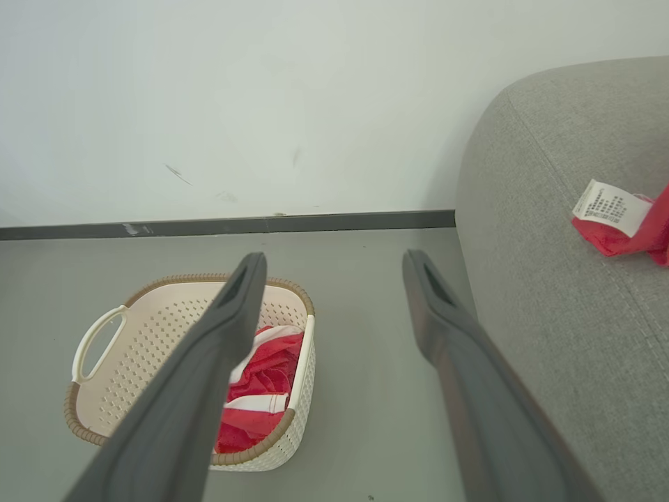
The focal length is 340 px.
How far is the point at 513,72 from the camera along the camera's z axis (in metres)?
0.467

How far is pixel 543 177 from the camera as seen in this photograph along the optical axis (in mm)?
297

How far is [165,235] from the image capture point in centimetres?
79.0

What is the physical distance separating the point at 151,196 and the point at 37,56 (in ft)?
0.973

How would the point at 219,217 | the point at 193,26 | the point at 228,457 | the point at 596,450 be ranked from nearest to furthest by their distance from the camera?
the point at 596,450 → the point at 228,457 → the point at 193,26 → the point at 219,217

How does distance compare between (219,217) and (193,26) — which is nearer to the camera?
(193,26)

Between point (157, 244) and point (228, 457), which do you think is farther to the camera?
point (157, 244)

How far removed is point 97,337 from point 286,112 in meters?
0.528

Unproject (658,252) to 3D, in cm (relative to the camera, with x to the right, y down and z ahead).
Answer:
(18.3, 0.1, 19.6)

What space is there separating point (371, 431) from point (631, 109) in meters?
0.441

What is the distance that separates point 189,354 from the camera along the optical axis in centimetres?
7.1

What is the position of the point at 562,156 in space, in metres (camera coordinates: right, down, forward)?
(0.189, -0.078, 0.289)

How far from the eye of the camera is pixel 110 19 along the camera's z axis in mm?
457

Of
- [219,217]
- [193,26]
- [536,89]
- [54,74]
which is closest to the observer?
[536,89]

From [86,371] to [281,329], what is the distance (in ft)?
1.201

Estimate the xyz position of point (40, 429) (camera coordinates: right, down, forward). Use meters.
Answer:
(-0.459, 0.281, 0.500)

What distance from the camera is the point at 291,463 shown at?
440 millimetres

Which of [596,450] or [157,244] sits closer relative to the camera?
[596,450]

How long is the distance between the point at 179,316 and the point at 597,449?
20.44 inches

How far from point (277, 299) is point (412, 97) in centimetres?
35.3

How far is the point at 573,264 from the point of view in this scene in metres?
0.242

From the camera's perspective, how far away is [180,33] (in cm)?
46.7

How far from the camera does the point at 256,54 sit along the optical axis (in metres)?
0.481
